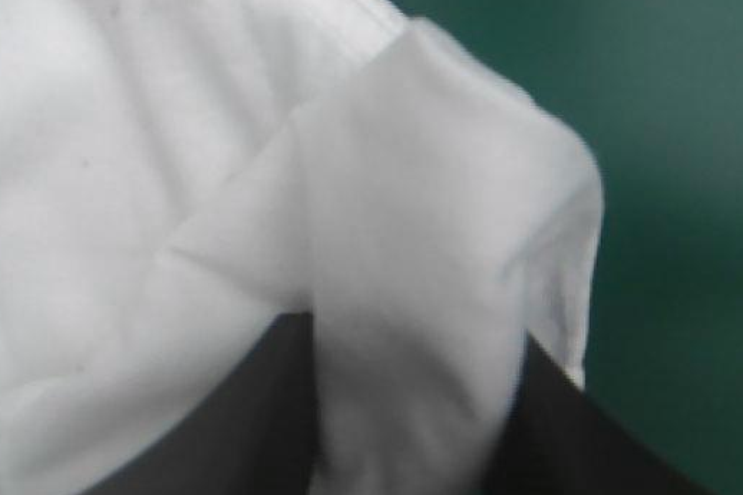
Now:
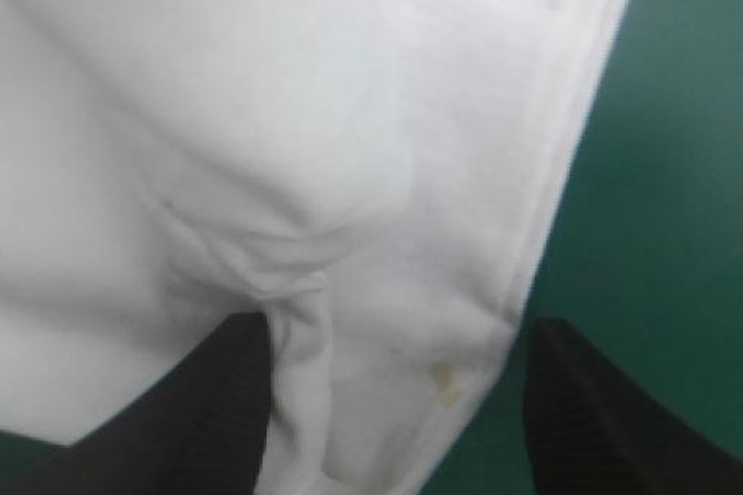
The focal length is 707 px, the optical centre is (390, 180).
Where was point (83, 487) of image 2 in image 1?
on the gripper
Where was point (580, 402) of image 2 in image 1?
on the gripper
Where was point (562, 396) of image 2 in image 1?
on the gripper
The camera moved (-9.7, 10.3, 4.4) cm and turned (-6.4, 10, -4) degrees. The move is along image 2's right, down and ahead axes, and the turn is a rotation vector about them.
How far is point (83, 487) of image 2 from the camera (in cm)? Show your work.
In image 1: it moves with the camera, so can't triangulate
Depth ≈ 7.0 cm
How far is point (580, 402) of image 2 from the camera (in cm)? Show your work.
In image 1: it moves with the camera, so can't triangulate
Depth ≈ 9.3 cm
